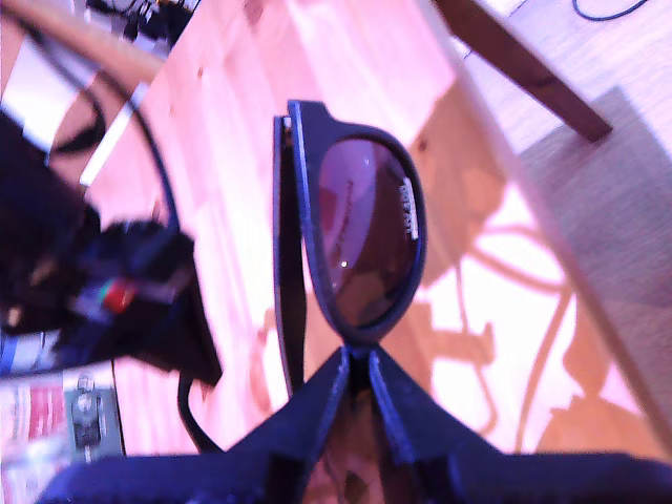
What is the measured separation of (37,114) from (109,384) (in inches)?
16.91

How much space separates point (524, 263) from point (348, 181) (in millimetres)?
143

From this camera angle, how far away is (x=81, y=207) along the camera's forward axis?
0.595 feet

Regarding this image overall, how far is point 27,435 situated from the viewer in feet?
1.548

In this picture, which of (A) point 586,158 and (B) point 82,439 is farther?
(A) point 586,158

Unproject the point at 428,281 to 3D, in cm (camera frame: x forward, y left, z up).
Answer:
(26.6, -4.8, -1.4)

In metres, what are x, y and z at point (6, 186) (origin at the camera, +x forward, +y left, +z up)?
(0.158, 0.111, 0.024)

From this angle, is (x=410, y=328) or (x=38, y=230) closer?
(x=38, y=230)

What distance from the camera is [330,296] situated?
11.2cm

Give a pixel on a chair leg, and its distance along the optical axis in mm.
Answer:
(525,68), 666 mm

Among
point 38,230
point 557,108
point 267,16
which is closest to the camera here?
point 38,230

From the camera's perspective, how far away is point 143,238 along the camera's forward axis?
16.9 centimetres

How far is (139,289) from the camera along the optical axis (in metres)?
0.167

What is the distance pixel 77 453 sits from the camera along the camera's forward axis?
1.587 ft

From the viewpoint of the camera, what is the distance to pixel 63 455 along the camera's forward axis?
0.482m

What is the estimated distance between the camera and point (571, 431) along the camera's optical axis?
0.208m

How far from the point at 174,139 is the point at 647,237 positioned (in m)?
0.763

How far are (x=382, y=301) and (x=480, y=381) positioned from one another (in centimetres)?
14.2
